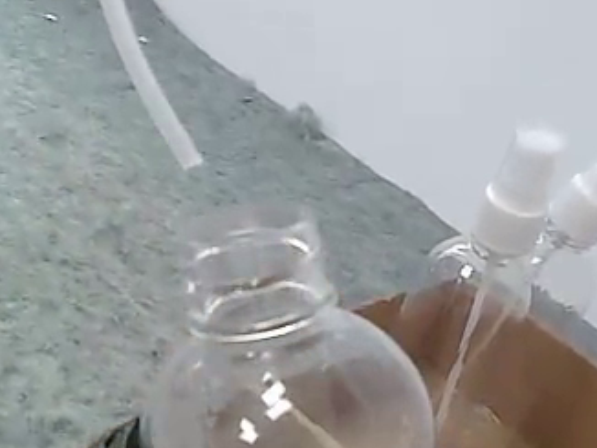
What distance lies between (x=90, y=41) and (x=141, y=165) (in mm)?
188

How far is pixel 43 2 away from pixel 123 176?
0.263 meters

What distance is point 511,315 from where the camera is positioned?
0.995ft

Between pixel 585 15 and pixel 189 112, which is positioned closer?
pixel 585 15

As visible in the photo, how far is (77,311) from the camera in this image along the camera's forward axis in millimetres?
356

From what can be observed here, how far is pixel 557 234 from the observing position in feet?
1.015

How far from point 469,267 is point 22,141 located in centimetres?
28.5

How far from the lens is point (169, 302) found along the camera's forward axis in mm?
384

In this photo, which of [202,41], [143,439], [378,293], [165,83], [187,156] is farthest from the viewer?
[202,41]

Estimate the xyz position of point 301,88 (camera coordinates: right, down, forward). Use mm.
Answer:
(2, -104, 646)

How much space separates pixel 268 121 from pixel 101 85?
0.397ft

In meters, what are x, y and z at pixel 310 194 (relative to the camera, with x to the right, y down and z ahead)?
(0.008, -0.019, 0.537)

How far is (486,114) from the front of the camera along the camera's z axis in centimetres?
54.0

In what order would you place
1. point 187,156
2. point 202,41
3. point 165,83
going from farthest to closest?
point 202,41
point 165,83
point 187,156

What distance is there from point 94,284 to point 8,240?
0.045 m

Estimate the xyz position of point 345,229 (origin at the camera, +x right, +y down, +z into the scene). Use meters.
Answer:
(0.029, 0.003, 0.511)

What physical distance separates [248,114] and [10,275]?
0.949 feet

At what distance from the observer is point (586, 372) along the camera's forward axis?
347 millimetres

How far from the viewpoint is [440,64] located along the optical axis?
558mm

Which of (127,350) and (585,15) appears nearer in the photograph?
(127,350)

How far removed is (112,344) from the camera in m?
0.345

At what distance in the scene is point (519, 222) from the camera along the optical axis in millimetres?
276
